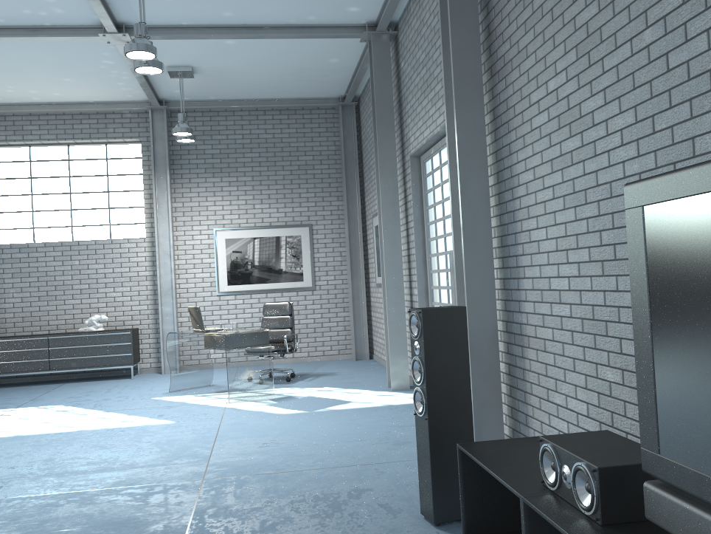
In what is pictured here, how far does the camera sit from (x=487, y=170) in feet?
14.2

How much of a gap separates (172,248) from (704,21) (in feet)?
26.8

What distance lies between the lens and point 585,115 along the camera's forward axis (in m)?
3.23

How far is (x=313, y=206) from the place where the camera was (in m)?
10.1

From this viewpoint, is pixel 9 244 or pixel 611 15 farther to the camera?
pixel 9 244

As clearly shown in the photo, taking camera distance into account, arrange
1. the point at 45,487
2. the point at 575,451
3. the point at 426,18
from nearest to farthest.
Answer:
the point at 575,451 < the point at 45,487 < the point at 426,18

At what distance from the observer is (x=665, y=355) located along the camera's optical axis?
1579 mm

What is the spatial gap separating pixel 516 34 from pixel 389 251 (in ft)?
11.1

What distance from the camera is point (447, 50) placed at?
4.52m

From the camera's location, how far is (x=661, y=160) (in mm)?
2644

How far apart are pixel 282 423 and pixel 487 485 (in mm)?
3187

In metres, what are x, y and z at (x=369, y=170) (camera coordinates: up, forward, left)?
(1.39, 9.47, -0.20)

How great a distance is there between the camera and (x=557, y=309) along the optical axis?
12.0ft

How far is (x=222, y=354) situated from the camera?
387 inches

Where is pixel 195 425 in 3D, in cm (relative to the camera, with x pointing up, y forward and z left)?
(-140, 577, 142)

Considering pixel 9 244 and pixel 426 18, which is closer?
pixel 426 18

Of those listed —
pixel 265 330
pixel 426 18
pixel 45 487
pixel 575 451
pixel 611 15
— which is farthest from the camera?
pixel 265 330

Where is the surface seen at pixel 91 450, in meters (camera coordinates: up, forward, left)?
(-1.42, 5.07, 2.06)

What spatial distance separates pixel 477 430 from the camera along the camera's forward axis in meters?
4.26

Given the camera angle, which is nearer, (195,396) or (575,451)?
(575,451)

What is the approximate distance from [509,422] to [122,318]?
6.88m

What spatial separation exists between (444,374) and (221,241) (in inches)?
283

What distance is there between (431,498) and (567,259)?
56.0 inches
